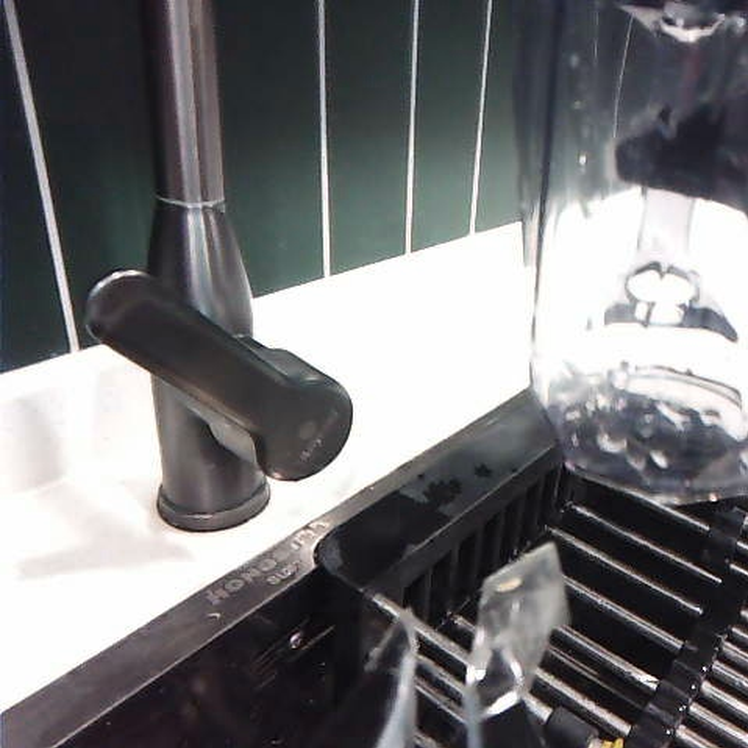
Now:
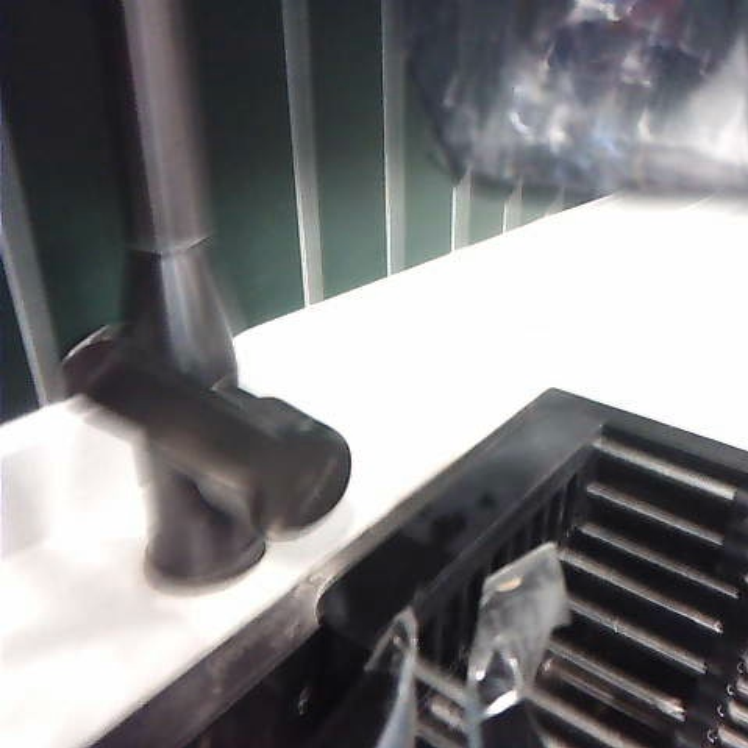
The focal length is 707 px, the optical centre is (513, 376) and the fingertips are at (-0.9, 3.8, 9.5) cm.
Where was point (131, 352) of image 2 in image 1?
[155, 289]
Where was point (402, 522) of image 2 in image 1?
[400, 482]
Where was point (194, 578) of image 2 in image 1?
[202, 516]
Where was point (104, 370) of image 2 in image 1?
[129, 305]
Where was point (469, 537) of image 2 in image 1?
[464, 503]
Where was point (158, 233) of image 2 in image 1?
[186, 189]
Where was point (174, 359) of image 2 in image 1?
[194, 303]
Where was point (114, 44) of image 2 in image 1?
[153, 9]
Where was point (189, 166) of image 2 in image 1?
[217, 129]
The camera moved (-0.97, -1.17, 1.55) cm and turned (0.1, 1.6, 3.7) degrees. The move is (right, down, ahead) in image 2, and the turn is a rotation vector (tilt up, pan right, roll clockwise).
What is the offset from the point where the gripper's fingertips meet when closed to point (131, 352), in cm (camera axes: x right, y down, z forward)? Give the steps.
In image 1: (155, 289)
Lens distortion: small
With the camera's turn undone = (155, 289) rotated by (-0.1, -1.6, -3.7) degrees = (125, 313)
Disparity in y = 313 − 352 = -39 px
Pixels from centre = 313 − 376 = -63 px
Depth = (focal length × move down − pixels from centre × move ahead) / disparity = (707 × (-1.17) − (-63) × 1.55) / (-39) = (-827.19 − (-97.65)) / (-39) = -729.54 / (-39) = 18.7 cm
Right of the camera = (x − centre x) × depth / focal length = (131 − 513) × 18.7 / 707 = -10.1 cm
Down from the camera = (y − centre y) × depth / focal length = (352 − 376) × 18.7 / 707 = -0.6 cm
Offset = (right, down, depth) − fingertips = (-10.1, -0.6, 18.7) − (-0.9, 3.8, 9.5) = (-9.2, -4.4, 9.2) cm
Would the fingertips close on that exact spot? no
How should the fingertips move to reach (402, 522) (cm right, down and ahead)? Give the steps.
In image 1: (400, 482)
Lens distortion: small
With the camera's turn undone = (400, 482) rotated by (-0.1, -1.6, -3.7) degrees = (387, 492)
Disparity in y = 492 − 522 = -30 px
Pixels from centre = 492 − 376 = 116 px
Depth = (focal length × move down − pixels from centre × move ahead) / disparity = (707 × (-1.17) − 116 × 1.55) / (-30) = (-827.19 − 179.8) / (-30) = -1006.99 / (-30) = 33.6 cm
Right of the camera = (x − centre x) × depth / focal length = (402 − 513) × 33.6 / 707 = -5.3 cm
Down from the camera = (y − centre y) × depth / focal length = (522 − 376) × 33.6 / 707 = 6.9 cm
Offset = (right, down, depth) − fingertips = (-5.3, 6.9, 33.6) − (-0.9, 3.8, 9.5) = (-4.4, 3.1, 24.1) cm
Would the fingertips close on that exact spot? no
